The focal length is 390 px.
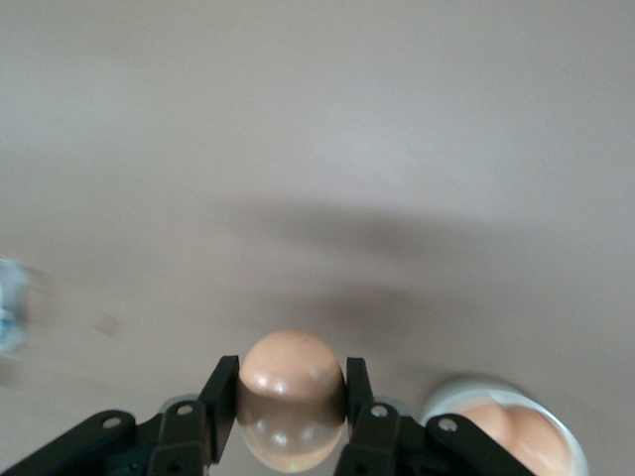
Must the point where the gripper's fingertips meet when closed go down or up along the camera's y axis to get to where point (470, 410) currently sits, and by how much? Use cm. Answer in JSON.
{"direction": "down", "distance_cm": 7.1}

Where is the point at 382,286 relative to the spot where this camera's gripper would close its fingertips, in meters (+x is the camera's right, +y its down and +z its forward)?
(0.065, -0.019, 0.173)

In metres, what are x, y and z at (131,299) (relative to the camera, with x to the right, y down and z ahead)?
(-0.188, 0.060, 0.380)

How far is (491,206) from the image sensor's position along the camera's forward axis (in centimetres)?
31.2

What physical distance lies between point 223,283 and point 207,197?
81 millimetres

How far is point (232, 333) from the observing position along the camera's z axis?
14.44 inches

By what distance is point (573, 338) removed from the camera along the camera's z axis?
0.315 meters

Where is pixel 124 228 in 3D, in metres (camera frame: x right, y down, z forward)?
(-0.190, -0.011, 0.371)

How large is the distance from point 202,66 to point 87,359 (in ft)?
1.042

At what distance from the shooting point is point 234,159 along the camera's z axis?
1.126 feet

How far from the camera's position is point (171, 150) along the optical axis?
1.154ft

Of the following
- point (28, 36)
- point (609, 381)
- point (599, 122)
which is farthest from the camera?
point (28, 36)

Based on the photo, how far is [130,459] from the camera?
103 millimetres

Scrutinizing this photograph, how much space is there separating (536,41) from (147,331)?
42.7 cm

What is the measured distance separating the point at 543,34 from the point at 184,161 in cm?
31.3

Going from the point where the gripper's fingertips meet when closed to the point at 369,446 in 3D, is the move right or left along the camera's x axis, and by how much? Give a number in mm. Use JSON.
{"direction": "right", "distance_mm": 23}

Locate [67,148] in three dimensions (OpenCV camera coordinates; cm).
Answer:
(-24.5, -8.9, 36.9)

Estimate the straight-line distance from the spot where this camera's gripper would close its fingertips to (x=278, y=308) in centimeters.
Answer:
19.4

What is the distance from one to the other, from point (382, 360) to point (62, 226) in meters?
0.340

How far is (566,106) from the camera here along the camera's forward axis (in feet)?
0.962

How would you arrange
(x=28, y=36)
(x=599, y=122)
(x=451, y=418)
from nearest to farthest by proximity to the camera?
(x=451, y=418) < (x=599, y=122) < (x=28, y=36)

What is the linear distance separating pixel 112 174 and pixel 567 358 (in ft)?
1.441

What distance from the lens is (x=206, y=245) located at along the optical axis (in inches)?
14.13

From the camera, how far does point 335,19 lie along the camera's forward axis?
31.3 cm

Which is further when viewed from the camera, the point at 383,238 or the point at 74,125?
the point at 74,125

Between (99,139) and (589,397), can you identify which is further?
(99,139)
